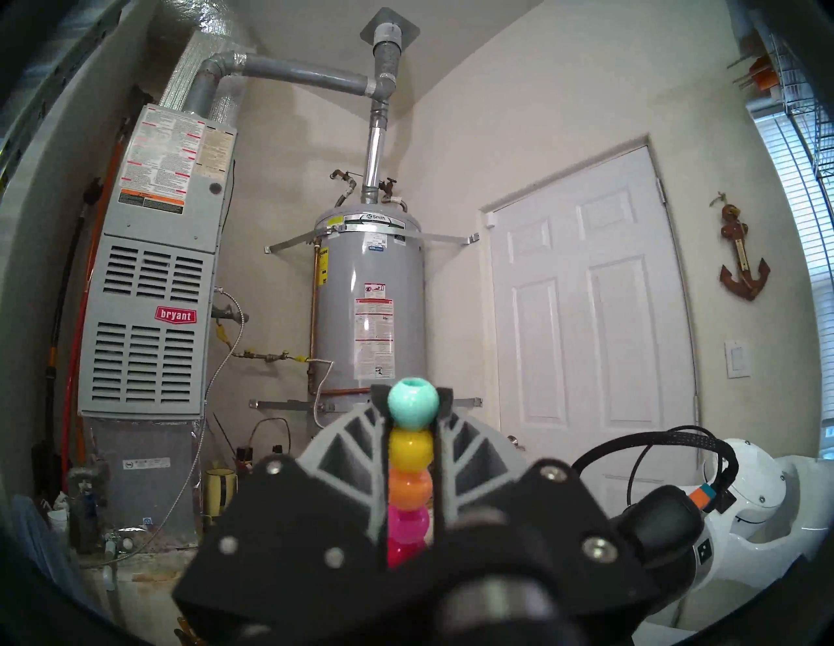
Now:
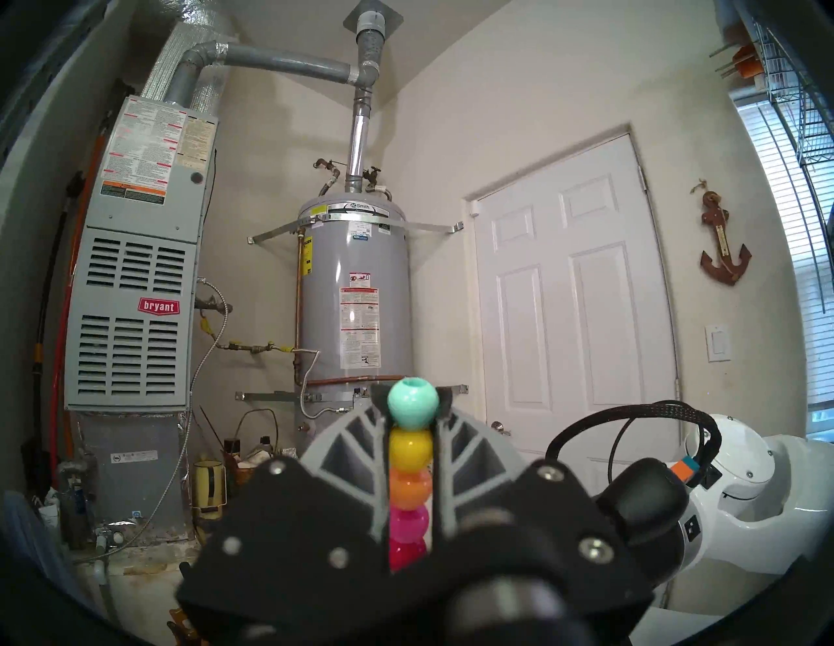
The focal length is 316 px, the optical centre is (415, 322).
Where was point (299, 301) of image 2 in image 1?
[314, 310]
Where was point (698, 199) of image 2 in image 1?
[717, 212]
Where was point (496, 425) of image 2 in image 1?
[510, 439]
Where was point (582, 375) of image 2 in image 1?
[599, 390]
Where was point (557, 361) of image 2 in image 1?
[574, 375]
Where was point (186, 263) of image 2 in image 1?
[204, 272]
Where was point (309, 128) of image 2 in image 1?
[326, 140]
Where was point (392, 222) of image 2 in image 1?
[407, 233]
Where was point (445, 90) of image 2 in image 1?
[461, 102]
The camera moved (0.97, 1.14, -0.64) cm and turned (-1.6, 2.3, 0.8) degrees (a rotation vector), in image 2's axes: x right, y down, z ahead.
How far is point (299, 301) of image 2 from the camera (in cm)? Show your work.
In image 1: (314, 310)
Lens distortion: small
Corrected for the turn = (314, 310) rotated by (1.6, -2.3, -0.8) degrees = (299, 302)
Disparity in y = 302 - 301 = 1 px, too small to triangulate
Depth ≈ 154.5 cm
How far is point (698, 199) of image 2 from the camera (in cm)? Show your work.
In image 1: (717, 212)
Lens distortion: too large to triangulate
Depth ≈ 88.5 cm
